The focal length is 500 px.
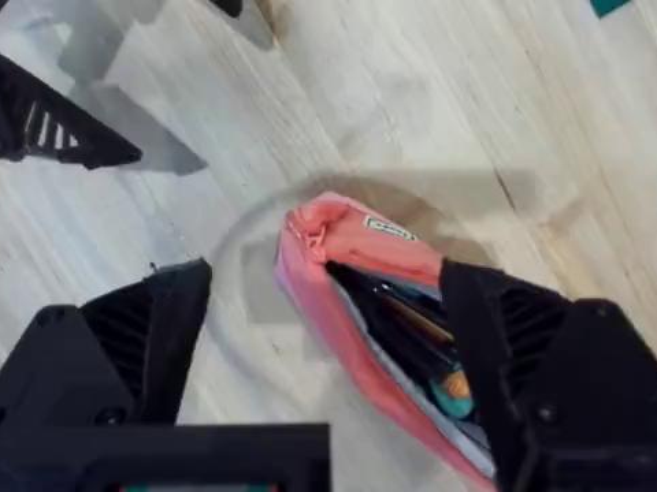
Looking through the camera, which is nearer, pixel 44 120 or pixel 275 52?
pixel 44 120

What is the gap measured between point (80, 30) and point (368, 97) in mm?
218

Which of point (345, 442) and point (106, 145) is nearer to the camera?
point (106, 145)

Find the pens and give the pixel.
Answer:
[405,321]

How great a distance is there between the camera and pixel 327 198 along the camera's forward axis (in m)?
0.355

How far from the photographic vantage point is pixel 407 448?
401 mm

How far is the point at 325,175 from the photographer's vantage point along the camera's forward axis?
1.223 feet

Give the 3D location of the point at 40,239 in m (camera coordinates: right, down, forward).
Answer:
(-0.225, -0.005, 0.388)

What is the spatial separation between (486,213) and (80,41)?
327 millimetres

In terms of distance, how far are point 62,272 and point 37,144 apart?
0.181 m

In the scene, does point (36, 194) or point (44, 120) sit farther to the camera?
point (36, 194)

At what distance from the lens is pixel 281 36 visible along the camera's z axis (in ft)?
1.179

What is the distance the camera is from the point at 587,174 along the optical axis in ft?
1.200

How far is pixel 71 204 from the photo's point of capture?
0.383 metres

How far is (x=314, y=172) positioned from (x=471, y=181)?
0.116 m

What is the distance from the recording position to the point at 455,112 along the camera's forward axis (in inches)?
14.29

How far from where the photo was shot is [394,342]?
35.4 cm

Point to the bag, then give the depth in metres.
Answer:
(349,246), 0.291 metres

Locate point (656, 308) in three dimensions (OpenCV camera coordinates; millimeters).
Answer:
(245, 47, 378)
